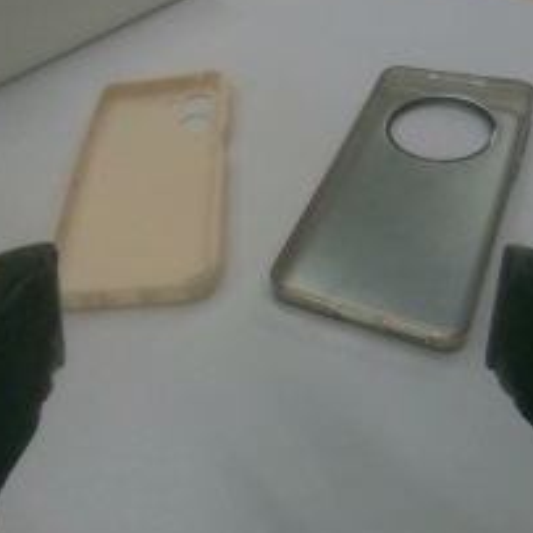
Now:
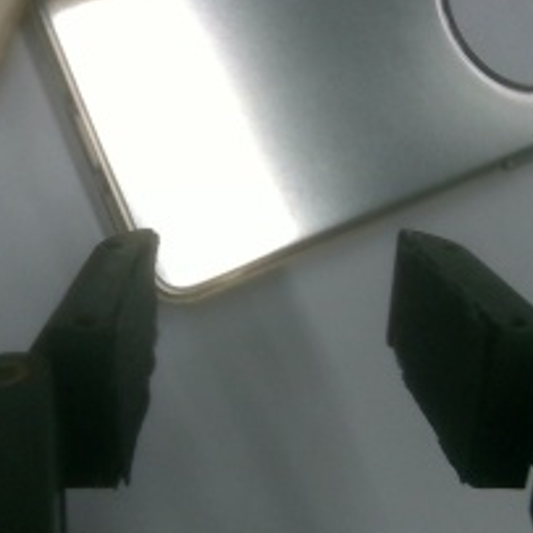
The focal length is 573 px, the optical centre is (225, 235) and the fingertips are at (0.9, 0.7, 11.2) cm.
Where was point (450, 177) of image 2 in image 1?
[490, 216]
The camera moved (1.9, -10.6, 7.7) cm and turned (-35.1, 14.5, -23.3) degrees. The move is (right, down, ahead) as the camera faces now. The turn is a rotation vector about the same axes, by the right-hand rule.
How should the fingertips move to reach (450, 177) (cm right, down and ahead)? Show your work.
Same point in image 1: (490, 216)
Lens distortion: small
With the camera's turn undone = (490, 216) rotated by (35.1, -14.5, 23.3) degrees = (419, -66)
Shift in y = -66 − 177 = -243 px
Pixels from centre = -66 − 235 = -301 px
Depth = (focal length × move down − pixels from centre × move ahead) ÷ shift = (573 × (-10.6) − (-301) × 7.7) ÷ (-243) = (-6073.8 − (-2317.7)) ÷ (-243) = -3756.1 ÷ (-243) = 15.5 cm
Right of the camera = (x − centre x) × depth ÷ focal length = (450 − 225) × 15.5 ÷ 573 = 6.1 cm
Down from the camera = (y − centre y) × depth ÷ focal length = (177 − 235) × 15.5 ÷ 573 = -1.6 cm
From the fingertips = (right, down, depth) − fingertips = (6.1, -1.6, 15.5) − (0.9, 0.7, 11.2) = (5.2, -2.3, 4.3) cm
Between the fingers? no
